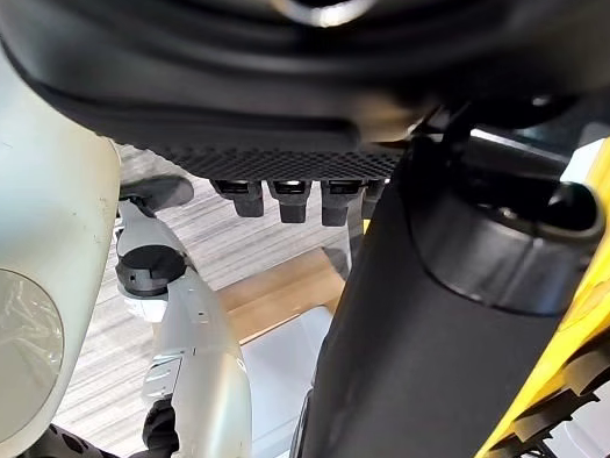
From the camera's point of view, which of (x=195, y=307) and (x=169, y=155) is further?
(x=195, y=307)

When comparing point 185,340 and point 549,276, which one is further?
point 185,340

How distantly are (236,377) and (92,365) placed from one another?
77.5 centimetres

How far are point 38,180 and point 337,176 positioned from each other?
5.27 inches

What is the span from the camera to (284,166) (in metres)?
0.079

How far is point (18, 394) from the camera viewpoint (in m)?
0.110

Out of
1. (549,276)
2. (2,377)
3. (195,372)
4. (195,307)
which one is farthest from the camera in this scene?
(195,307)

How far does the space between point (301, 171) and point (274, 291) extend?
865 millimetres

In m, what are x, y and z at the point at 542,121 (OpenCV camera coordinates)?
(0.035, -0.016, 0.051)

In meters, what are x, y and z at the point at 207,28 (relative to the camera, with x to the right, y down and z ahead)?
(-0.014, -0.028, 0.051)

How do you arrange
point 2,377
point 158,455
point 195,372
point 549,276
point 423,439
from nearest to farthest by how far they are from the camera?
1. point 549,276
2. point 423,439
3. point 2,377
4. point 158,455
5. point 195,372

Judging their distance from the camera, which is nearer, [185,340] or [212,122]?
[212,122]

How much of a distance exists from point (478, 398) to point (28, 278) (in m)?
0.145

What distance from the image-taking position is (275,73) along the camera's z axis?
55mm

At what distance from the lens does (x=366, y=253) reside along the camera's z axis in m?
0.070

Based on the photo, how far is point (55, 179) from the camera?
0.153 meters

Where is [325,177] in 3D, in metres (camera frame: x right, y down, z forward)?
(0.005, -0.012, 0.082)

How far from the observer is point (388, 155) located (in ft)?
0.226

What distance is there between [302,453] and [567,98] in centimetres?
9.2

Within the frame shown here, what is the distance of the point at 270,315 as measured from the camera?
87.4 centimetres

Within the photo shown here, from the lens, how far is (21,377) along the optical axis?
0.113 meters

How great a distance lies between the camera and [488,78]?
51 mm

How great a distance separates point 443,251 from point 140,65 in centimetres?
5.4
